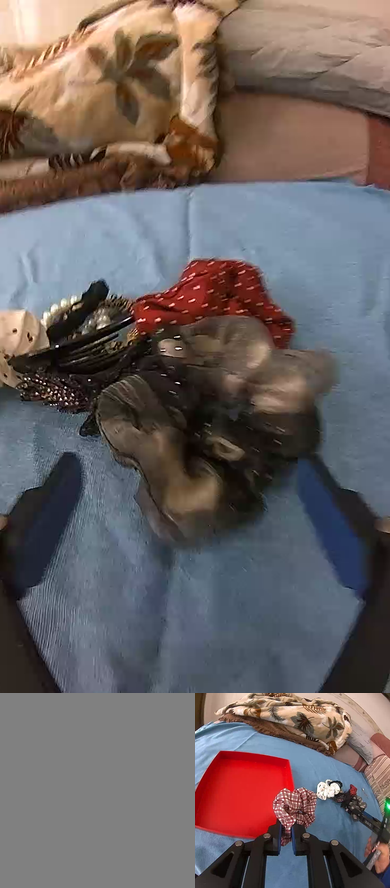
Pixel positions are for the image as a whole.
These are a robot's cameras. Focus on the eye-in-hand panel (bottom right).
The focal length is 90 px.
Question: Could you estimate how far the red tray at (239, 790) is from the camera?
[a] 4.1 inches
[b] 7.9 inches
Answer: [b]

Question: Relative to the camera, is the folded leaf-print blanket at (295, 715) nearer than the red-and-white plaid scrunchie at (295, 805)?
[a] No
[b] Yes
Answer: [a]

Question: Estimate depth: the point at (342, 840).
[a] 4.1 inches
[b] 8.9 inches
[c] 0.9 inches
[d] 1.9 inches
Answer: [b]

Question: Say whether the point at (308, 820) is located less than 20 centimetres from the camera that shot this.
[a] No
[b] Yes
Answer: [b]

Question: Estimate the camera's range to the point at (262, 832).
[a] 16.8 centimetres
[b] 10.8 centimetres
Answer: [a]

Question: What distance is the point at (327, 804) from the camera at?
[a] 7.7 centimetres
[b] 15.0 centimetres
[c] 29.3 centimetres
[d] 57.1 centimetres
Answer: [c]

